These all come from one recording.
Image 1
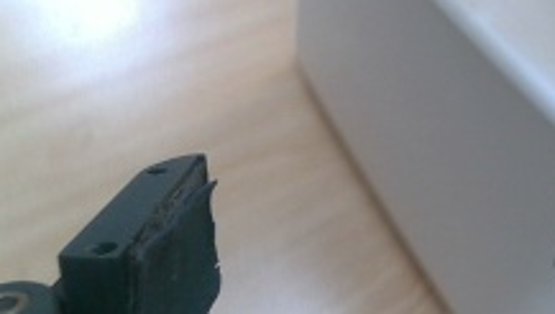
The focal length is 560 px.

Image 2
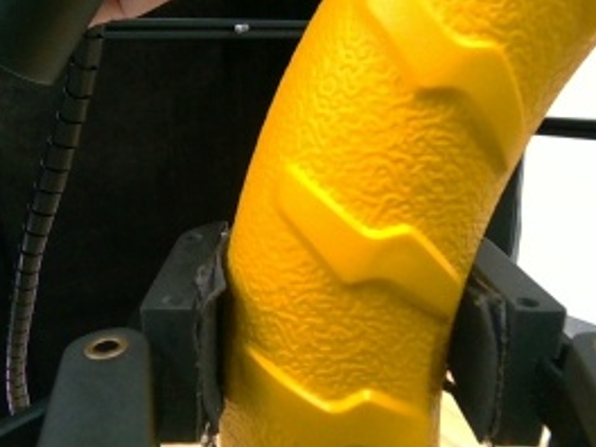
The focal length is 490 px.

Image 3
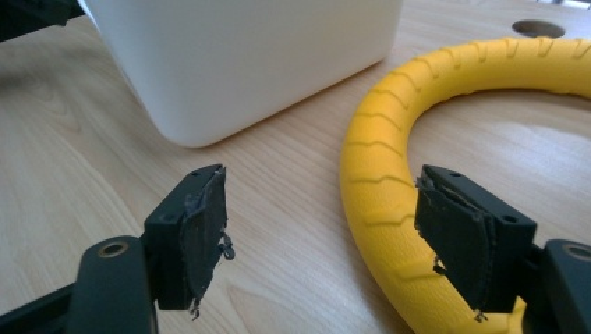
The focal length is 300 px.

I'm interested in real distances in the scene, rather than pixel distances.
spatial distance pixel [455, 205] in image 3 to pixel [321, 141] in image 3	16 centimeters
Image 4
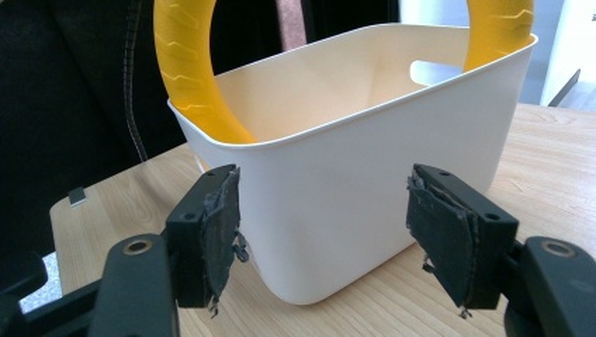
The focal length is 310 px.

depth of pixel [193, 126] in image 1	34 centimeters
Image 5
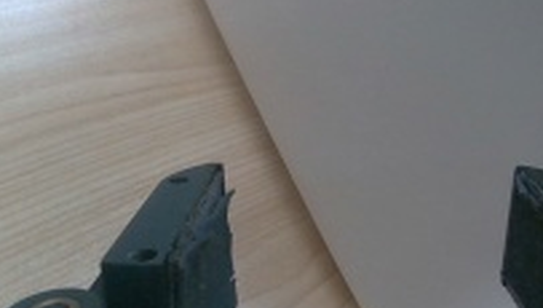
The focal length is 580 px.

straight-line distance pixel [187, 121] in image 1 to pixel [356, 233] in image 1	12 centimeters
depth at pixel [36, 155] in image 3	25 centimeters
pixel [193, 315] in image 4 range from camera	25 centimeters
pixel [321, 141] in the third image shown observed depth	24 centimeters
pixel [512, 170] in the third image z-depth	21 centimeters
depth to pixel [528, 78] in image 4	143 centimeters
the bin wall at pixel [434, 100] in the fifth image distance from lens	14 centimeters
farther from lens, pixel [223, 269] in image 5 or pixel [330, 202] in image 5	Pixel [330, 202] in image 5
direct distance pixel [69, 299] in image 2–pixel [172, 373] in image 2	111 centimeters
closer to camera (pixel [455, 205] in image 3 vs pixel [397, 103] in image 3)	Pixel [455, 205] in image 3
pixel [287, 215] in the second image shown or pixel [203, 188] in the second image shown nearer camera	Pixel [287, 215] in the second image shown
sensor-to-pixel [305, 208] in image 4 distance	18 centimeters
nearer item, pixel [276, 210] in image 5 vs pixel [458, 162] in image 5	Pixel [458, 162] in image 5
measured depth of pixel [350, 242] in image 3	18 centimeters
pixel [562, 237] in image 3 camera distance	17 centimeters
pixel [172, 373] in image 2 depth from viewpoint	7 centimeters
